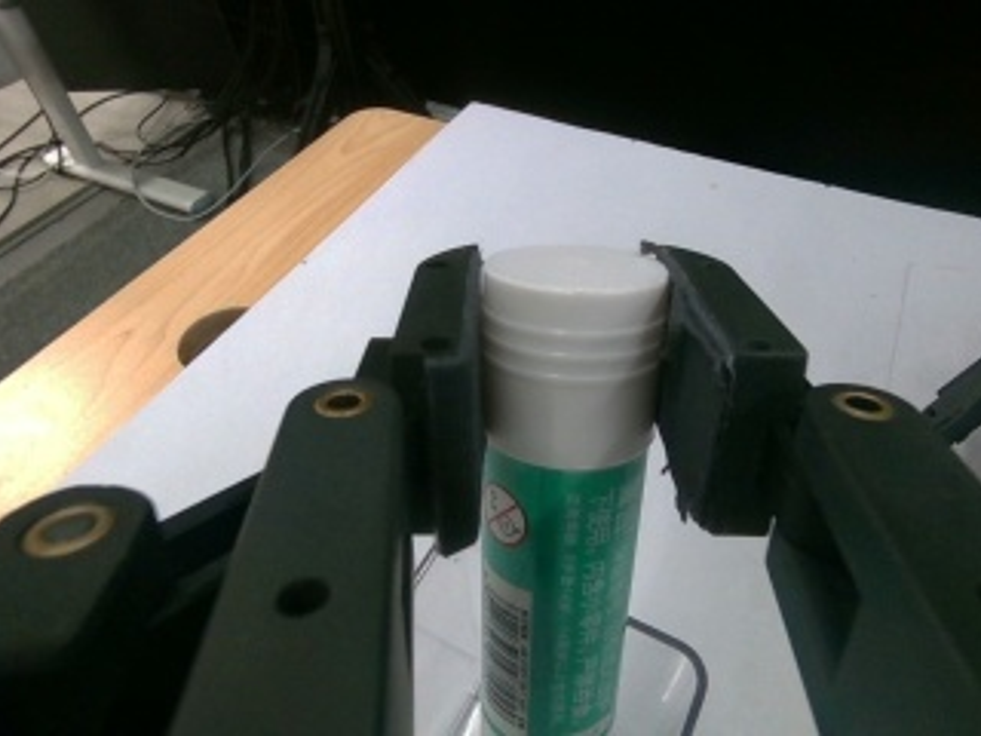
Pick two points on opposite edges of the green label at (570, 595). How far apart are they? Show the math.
Actual size ~ 2.3 cm
Opposite edges: (486, 591), (627, 599)
Size in the image = sqrt((627 - 486)**2 + (599 - 591)**2) = 141 px
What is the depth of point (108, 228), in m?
1.438
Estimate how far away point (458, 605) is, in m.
0.238
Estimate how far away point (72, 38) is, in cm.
158.4
